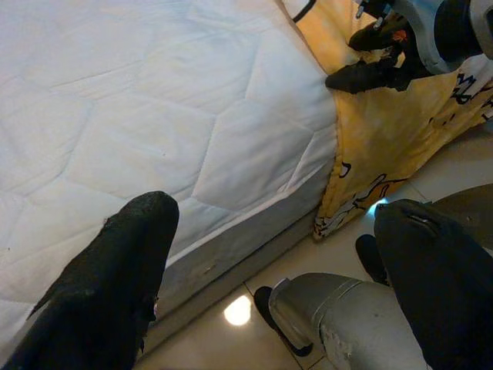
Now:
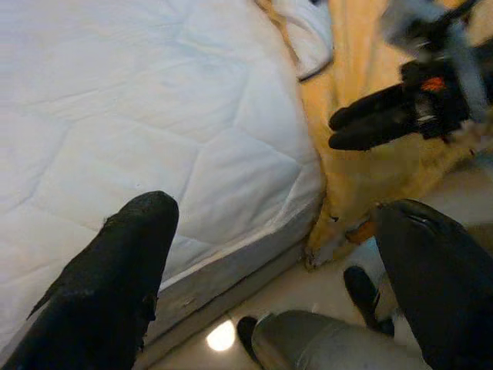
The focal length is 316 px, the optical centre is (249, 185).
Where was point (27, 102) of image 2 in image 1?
[52, 83]
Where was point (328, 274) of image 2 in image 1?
[340, 243]
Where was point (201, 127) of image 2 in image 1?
[216, 99]
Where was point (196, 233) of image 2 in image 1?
[215, 200]
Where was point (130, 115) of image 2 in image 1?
[148, 91]
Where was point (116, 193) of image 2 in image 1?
[141, 164]
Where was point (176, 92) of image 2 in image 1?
[190, 67]
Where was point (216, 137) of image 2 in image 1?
[231, 108]
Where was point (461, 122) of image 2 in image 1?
moved
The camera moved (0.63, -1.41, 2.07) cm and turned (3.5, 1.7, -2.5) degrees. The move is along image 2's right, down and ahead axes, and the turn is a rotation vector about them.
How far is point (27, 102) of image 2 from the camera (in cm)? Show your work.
Match in image 1: (52, 83)
Lens distortion: small
Without the rotation = (52, 83) rotated by (-3.5, -1.7, 2.5) degrees = (47, 94)
Disparity in x = 47 - 27 = 20 px
Pixels from centre = 47 - 249 = -202 px
Depth = (focal length × move right - pixels from centre × move ahead) / disparity = (316 × 0.63 - (-202) × 2.07) / 20 = (199.08 - (-418.14)) / 20 = 617.22 / 20 = 30.9 cm
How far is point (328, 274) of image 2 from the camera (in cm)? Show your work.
Match in image 1: (340, 243)
Lens distortion: small
Without the rotation = (340, 243) rotated by (-3.5, -1.7, 2.5) degrees = (328, 266)
Disparity in y = 266 - 274 = -8 px, too small to triangulate
Depth by eye ≈ 85.2 cm
